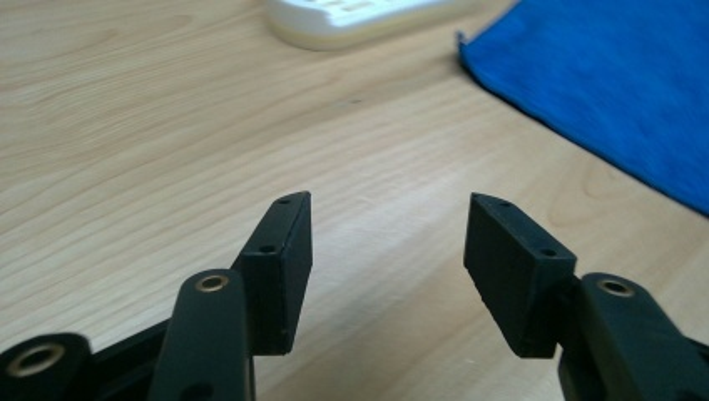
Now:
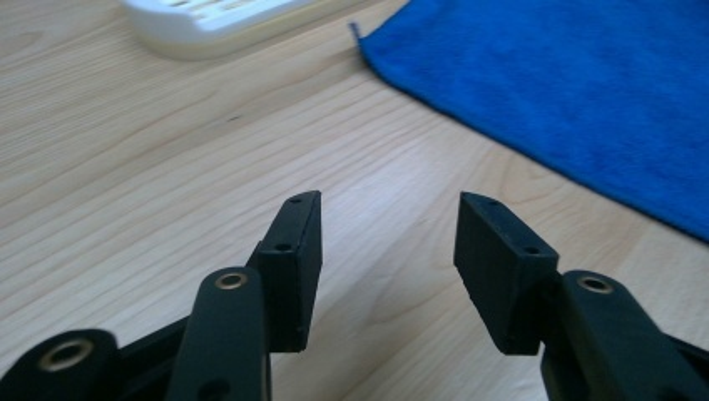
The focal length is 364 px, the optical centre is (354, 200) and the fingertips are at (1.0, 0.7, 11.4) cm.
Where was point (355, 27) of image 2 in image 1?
[459, 35]
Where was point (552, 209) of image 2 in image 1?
[628, 210]
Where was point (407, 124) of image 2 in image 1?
[501, 123]
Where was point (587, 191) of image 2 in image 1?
[660, 195]
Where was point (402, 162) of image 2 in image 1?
[498, 154]
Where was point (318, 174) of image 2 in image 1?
[420, 159]
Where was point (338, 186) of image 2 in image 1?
[434, 173]
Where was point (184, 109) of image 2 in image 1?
[313, 89]
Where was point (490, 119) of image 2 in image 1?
[574, 125]
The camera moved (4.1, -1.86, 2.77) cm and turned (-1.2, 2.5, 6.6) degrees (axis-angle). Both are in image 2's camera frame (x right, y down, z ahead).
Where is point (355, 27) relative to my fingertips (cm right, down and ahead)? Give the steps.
Same point in image 1: (459, 35)
Lens distortion: small
With the camera's turn undone = (459, 35) rotated by (1.2, -2.5, -6.6) degrees = (423, 17)
Disparity in x = 423 - 355 = 68 px
Pixels from centre = 423 - 354 = 69 px
Depth = (focal length × move right - pixels from centre × move ahead) / disparity = (364 × 4.1 - 69 × 2.77) / 68 = (1492.4 - 191.13) / 68 = 1301.27 / 68 = 19.1 cm
Right of the camera = (x - centre x) × depth / focal length = (355 - 354) × 19.1 / 364 = 0.1 cm
Down from the camera = (y - centre y) × depth / focal length = (27 - 200) × 19.1 / 364 = -9.1 cm
Offset = (right, down, depth) - fingertips = (0.1, -9.1, 19.1) - (1.0, 0.7, 11.4) = (-0.9, -9.8, 7.7) cm
Between the fingers? no
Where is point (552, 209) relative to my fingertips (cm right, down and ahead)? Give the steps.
Same point in image 1: (628, 210)
Lens distortion: small
With the camera's turn undone = (628, 210) rotated by (1.2, -2.5, -6.6) degrees = (603, 172)
Disparity in x = 603 - 552 = 51 px
Pixels from centre = 603 - 354 = 249 px
Depth = (focal length × move right - pixels from centre × move ahead) / disparity = (364 × 4.1 - 249 × 2.77) / 51 = (1492.4 - 689.73) / 51 = 802.67 / 51 = 15.7 cm
Right of the camera = (x - centre x) × depth / focal length = (552 - 354) × 15.7 / 364 = 8.5 cm
Down from the camera = (y - centre y) × depth / focal length = (209 - 200) × 15.7 / 364 = 0.4 cm
Offset = (right, down, depth) - fingertips = (8.5, 0.4, 15.7) - (1.0, 0.7, 11.4) = (7.5, -0.3, 4.3) cm
Between the fingers? no
